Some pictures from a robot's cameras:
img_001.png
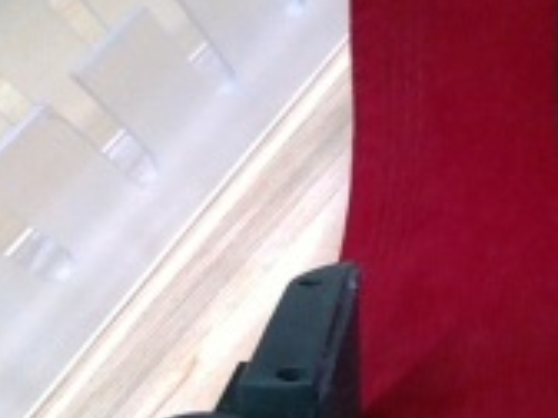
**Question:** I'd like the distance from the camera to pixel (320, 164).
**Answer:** 0.25 metres

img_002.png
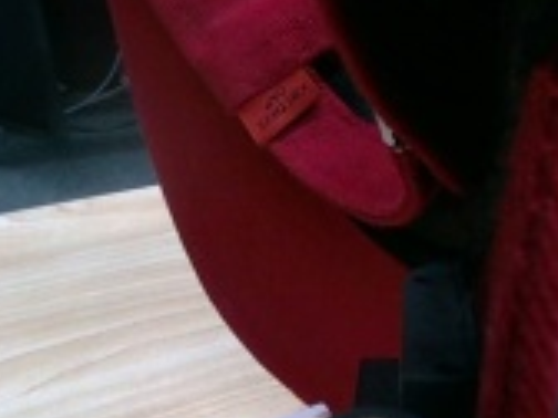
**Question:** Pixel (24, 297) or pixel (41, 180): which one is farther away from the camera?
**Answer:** pixel (41, 180)

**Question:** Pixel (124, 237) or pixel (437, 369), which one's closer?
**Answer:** pixel (437, 369)

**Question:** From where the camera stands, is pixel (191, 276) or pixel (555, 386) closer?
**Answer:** pixel (555, 386)

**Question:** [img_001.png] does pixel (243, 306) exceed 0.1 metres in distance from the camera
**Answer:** yes

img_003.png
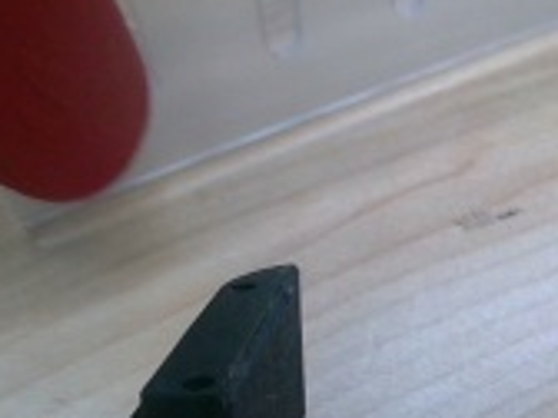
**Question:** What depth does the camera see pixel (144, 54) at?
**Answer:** 0.17 metres

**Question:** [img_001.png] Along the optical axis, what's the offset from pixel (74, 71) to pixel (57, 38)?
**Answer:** 0.06 metres

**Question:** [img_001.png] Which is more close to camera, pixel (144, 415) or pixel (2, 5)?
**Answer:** pixel (144, 415)

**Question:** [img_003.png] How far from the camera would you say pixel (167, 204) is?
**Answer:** 0.20 metres

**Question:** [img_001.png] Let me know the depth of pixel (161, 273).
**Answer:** 0.25 metres

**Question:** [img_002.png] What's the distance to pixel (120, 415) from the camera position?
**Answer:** 0.28 metres

